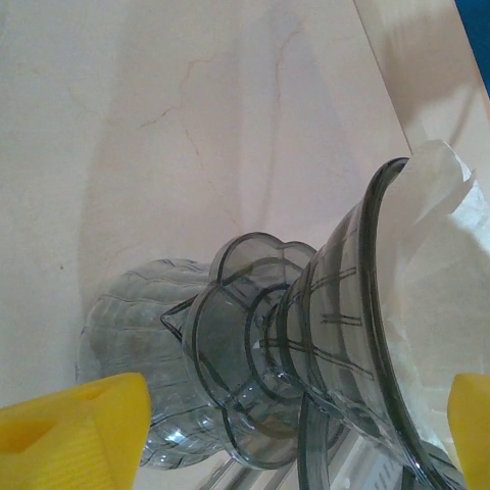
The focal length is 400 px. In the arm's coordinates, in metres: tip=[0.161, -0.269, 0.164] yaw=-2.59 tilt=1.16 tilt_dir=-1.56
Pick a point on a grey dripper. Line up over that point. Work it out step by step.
Grey dripper: pixel (339, 306)
Spot straight below the gripper: (48, 416)
Offset right in the picture ≈ 0.007 m
Offset up in the picture ≈ 0.021 m
Picture right, in the arm's axes = (cos(yaw), sin(yaw)) = (cos(-2.59), sin(-2.59)) = (-0.852, -0.524)
Picture up, in the arm's axes = (-sin(yaw), cos(yaw)) = (0.524, -0.852)
Move = offset right × picture right + offset up × picture up = 0.007 × (-0.852, -0.524) + 0.021 × (0.524, -0.852) = (0.005, -0.022) m
Target = tip + move = (0.161, -0.269) + (0.005, -0.022) = (0.166, -0.291) m
Distance to move = √(0.005² + (-0.022)²) = 0.023 m
Lined up to begin with (within 0.02 m)? 0.023 ≥ 0.02, so no
